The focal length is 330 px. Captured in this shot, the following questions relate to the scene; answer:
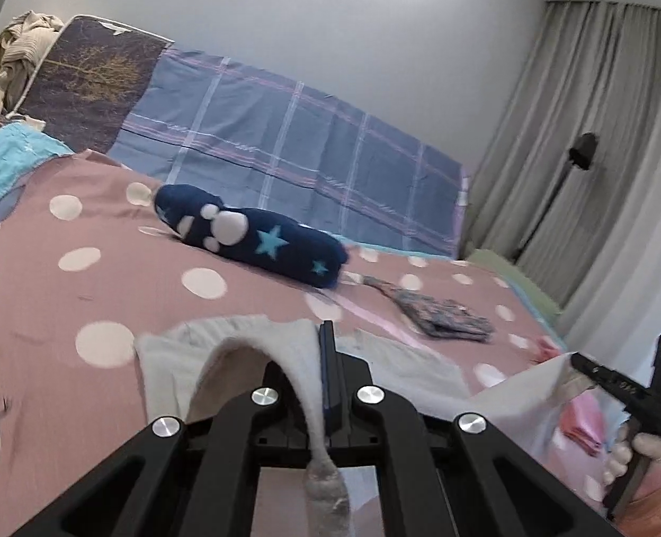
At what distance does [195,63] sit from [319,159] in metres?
0.617

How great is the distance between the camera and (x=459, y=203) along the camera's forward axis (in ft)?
4.996

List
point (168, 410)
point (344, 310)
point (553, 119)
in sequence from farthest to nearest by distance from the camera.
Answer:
point (553, 119) > point (344, 310) > point (168, 410)

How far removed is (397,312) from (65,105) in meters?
1.229

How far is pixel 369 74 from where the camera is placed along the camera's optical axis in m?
1.294

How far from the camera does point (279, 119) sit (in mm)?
1114

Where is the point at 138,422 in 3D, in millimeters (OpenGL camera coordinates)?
(-168, -140, -231)

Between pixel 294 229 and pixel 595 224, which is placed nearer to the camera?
pixel 294 229

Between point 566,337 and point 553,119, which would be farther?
point 553,119

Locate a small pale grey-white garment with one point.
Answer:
[238, 355]

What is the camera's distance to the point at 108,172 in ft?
1.967

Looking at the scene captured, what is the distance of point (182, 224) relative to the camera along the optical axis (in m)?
0.554

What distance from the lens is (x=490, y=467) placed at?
5.4 cm

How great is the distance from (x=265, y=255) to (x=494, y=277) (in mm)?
943

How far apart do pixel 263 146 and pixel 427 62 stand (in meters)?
0.978

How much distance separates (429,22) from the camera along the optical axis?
4.082 feet

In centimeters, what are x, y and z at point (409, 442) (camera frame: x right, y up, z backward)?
(1.8, -3.9, -6.4)

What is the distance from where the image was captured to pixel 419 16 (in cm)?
121.6

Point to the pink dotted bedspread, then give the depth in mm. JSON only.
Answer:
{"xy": [57, 307], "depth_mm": 282}
